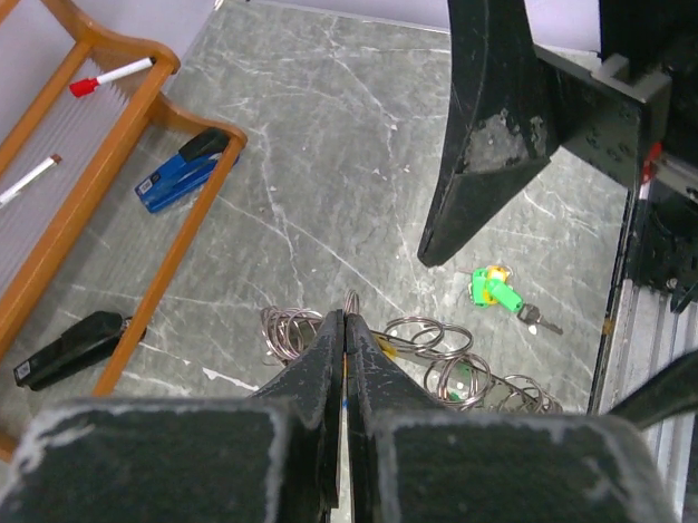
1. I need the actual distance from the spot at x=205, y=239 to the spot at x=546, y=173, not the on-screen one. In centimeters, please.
~46.8 cm
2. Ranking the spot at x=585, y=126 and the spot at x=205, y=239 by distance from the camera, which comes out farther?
The spot at x=205, y=239, by depth.
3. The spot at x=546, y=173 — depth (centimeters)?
Approximately 57.4 cm.
